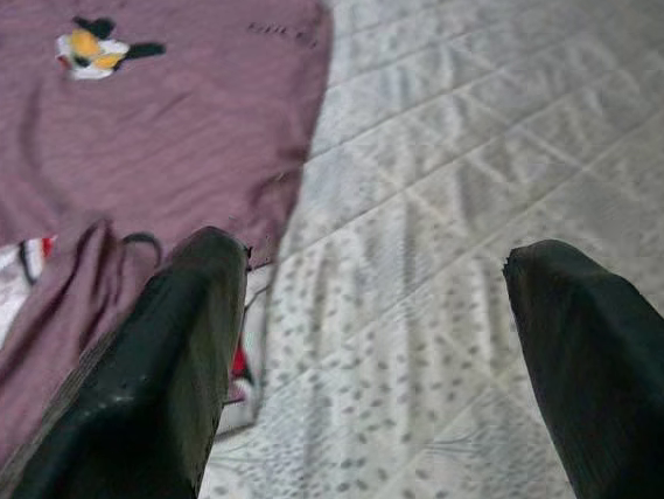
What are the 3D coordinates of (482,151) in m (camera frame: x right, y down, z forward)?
(0.179, -0.116, 0.558)

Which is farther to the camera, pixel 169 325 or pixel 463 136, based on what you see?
pixel 463 136

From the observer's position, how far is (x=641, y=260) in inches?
18.41

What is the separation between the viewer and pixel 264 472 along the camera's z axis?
0.333 meters

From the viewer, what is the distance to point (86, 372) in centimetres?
6.0

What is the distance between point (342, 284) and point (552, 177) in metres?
0.289

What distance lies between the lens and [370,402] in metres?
0.365

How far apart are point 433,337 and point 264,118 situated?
11.79 inches

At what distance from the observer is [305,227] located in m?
0.470

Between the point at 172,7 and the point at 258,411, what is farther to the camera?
the point at 172,7

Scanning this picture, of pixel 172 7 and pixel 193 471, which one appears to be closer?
pixel 193 471

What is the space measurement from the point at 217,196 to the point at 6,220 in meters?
0.184

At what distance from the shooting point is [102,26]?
2.110 ft

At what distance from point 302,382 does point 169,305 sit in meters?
0.320

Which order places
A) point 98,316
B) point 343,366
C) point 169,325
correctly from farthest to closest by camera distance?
1. point 343,366
2. point 98,316
3. point 169,325

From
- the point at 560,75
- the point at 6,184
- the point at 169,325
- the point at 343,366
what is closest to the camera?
the point at 169,325

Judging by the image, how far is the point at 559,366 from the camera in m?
0.079

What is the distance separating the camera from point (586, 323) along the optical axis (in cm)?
7.0

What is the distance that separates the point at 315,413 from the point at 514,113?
1.517 ft

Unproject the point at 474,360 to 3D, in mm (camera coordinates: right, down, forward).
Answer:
(116, 91, 390)

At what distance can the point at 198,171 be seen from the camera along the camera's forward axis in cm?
47.2

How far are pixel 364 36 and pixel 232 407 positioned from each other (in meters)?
0.579

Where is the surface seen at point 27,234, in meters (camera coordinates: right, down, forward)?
(-0.265, -0.013, 0.418)
